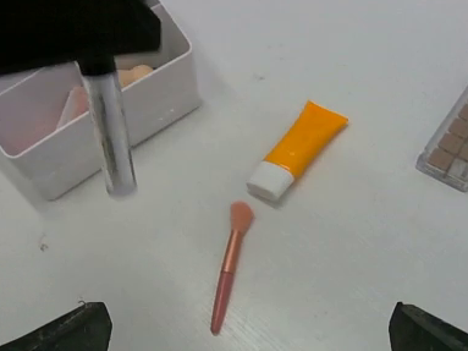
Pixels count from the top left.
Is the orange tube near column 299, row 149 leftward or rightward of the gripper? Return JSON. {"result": "right"}
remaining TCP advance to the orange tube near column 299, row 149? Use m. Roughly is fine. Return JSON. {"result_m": 0.27}
